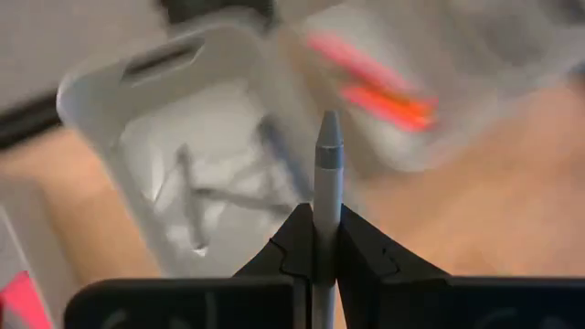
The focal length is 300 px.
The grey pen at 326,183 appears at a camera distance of 8.0 cm.
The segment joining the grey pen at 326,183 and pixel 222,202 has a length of 19.1 cm.
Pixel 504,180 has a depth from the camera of 32.9 cm.
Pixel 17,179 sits 22.1 cm from the camera.
